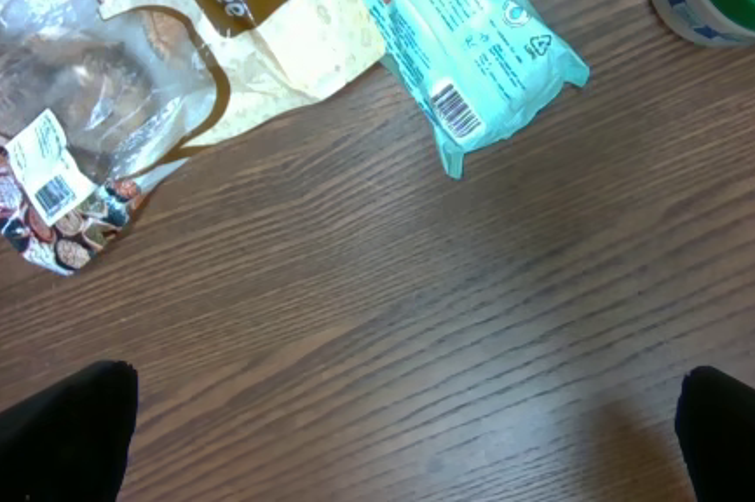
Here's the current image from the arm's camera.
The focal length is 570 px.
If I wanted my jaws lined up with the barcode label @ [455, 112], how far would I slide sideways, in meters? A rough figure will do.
Right: 0.02 meters.
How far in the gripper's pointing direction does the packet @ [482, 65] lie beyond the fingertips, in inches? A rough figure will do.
7 inches.
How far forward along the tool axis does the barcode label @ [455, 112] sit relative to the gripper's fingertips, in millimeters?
178 millimeters.
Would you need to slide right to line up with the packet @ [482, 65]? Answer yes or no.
Yes.
